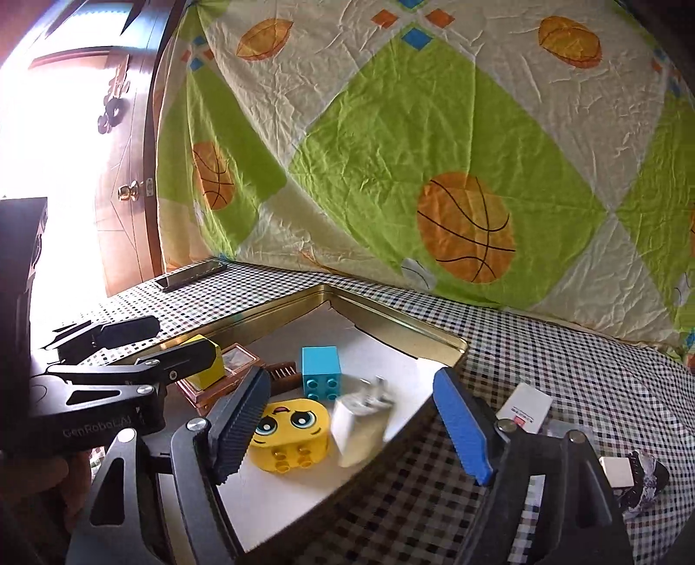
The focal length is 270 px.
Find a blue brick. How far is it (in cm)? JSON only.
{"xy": [322, 371], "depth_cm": 20.9}
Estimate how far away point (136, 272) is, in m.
0.707
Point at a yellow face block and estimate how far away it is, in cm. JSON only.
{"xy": [290, 436], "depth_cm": 14.8}
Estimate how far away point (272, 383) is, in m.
0.217
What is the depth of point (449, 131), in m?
0.302
